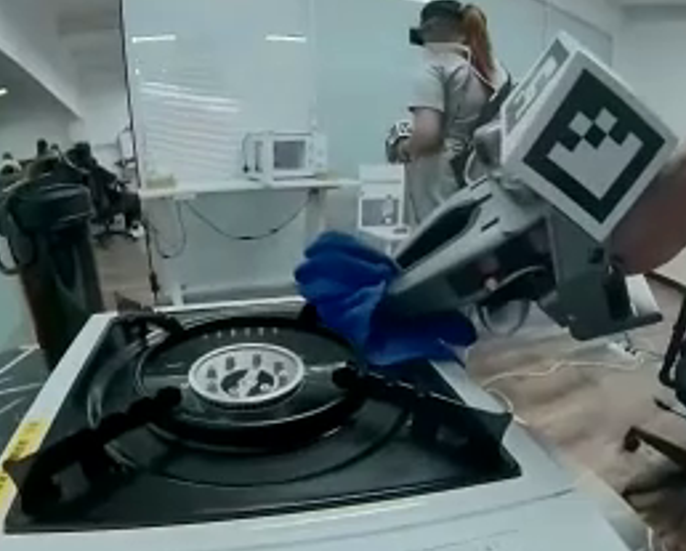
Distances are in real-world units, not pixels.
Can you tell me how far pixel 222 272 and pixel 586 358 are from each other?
7.334 ft

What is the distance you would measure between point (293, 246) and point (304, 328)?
245.0 centimetres

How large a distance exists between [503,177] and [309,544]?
0.681ft

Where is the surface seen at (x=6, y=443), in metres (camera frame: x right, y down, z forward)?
(-0.278, 0.128, 0.241)

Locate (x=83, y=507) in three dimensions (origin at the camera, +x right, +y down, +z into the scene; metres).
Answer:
(-0.096, 0.084, 0.113)

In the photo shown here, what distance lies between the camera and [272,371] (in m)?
0.22

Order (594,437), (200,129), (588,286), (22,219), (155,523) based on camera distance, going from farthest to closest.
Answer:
1. (200,129)
2. (594,437)
3. (22,219)
4. (588,286)
5. (155,523)

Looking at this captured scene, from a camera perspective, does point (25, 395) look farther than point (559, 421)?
No

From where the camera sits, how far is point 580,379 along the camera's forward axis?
1.97m

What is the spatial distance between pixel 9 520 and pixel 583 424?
77.66 inches

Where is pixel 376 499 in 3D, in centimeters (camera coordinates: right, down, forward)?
(1.5, 8.2, 13.6)

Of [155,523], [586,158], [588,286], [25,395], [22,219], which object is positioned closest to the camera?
[155,523]

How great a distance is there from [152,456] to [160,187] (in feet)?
7.27

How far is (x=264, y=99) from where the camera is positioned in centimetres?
252.1

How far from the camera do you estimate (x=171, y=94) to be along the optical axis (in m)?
2.26

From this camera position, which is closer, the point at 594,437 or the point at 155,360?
the point at 155,360

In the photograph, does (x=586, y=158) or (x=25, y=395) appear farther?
(x=25, y=395)

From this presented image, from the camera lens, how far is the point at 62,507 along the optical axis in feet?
0.36

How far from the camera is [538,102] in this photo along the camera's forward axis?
187mm

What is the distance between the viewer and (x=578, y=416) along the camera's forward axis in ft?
5.41

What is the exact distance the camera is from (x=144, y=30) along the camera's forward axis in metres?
2.10

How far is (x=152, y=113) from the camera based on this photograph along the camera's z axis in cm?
222.6

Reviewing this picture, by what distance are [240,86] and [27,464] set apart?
2.68 metres
